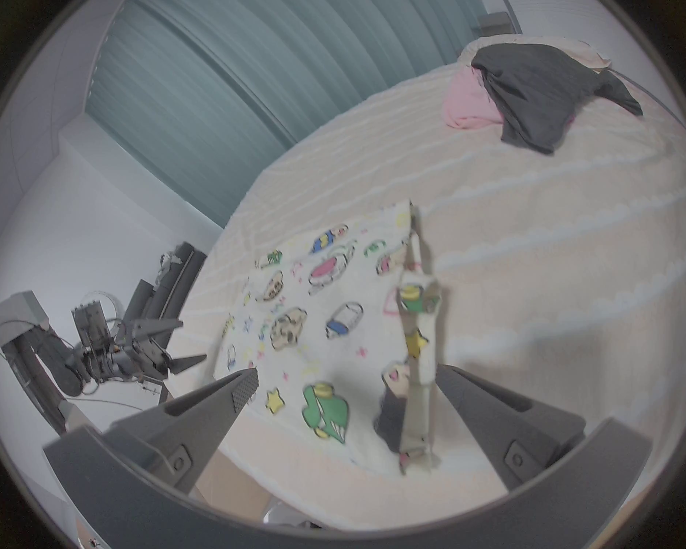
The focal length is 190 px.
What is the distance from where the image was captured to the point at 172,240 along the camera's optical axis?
1.761 m

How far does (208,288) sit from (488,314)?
2.332 feet

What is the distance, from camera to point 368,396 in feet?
0.350

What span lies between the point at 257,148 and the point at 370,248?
5.594 ft

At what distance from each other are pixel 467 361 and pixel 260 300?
0.239m

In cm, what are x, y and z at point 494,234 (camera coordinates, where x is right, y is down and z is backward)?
(13.8, -3.7, -14.3)

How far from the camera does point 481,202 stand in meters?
0.164

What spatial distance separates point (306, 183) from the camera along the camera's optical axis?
0.484 meters

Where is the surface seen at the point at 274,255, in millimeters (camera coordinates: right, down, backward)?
(-113, -31, -305)

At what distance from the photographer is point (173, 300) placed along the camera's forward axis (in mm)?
1605

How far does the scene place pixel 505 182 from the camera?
0.156m

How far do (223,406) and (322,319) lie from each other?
0.108 m

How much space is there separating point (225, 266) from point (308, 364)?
0.535 meters

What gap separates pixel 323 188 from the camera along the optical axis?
39.6 centimetres

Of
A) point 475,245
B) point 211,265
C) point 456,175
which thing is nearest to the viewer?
point 475,245

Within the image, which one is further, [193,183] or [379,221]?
[193,183]

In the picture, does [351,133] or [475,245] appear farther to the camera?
[351,133]

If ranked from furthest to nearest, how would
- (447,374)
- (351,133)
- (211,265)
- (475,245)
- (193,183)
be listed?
(193,183)
(211,265)
(351,133)
(475,245)
(447,374)

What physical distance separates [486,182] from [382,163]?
0.196 metres

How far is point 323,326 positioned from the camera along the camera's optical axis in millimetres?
156

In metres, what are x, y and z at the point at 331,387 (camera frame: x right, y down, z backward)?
(-0.008, 0.079, -0.121)

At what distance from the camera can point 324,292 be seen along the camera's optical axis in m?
0.179

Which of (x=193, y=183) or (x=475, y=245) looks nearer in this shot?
(x=475, y=245)
